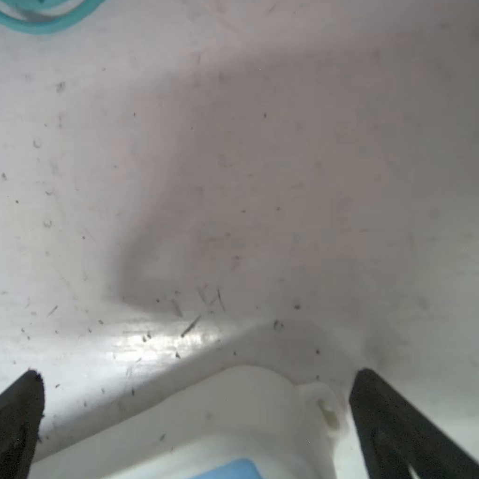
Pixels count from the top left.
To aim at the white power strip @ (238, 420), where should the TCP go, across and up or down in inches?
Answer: Right 0.5 inches, then down 0.2 inches.
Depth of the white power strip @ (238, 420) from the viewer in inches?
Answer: 3.6 inches.
